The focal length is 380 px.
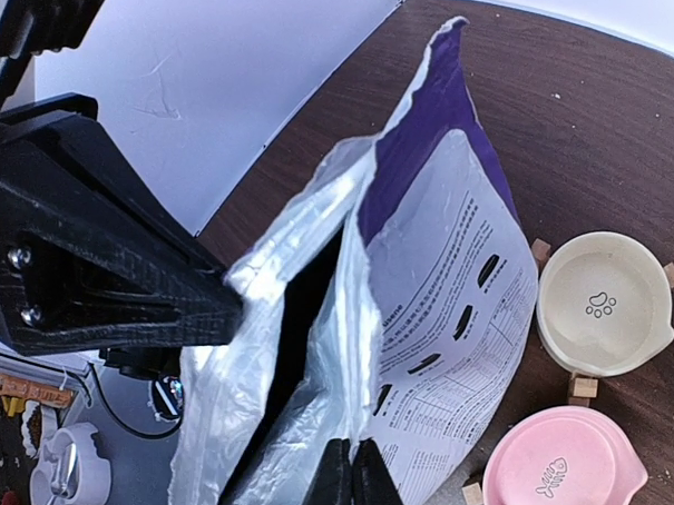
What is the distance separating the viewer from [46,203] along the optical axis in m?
0.070

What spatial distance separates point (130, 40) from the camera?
41.1 centimetres

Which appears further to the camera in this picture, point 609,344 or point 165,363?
point 165,363

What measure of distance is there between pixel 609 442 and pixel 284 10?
71.7 centimetres

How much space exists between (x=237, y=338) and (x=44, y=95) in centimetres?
49.9

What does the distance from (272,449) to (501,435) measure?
11.16 inches

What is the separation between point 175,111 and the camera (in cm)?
51.5

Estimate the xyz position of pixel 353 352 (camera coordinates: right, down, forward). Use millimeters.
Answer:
(4, 23, 86)

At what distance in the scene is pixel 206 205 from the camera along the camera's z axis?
636 mm

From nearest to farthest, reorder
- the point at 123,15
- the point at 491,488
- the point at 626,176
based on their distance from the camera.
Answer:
the point at 491,488, the point at 626,176, the point at 123,15

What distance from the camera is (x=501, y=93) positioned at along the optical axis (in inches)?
17.37

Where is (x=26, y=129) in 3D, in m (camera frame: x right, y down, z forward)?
(-0.091, -0.036, 0.081)

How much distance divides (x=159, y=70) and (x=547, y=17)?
0.605 m

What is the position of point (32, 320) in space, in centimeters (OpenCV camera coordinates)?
(-8.8, 2.0, 8.4)

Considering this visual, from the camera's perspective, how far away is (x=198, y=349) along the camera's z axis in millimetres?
102

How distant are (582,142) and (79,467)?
852 millimetres

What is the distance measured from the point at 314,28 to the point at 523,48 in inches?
14.17

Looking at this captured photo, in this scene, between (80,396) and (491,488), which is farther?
(80,396)

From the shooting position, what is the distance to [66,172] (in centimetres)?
8.0

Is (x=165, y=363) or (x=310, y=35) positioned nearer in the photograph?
(x=165, y=363)

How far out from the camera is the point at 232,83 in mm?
556

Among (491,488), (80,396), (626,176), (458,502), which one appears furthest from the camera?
(80,396)

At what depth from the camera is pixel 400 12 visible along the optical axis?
0.601 metres
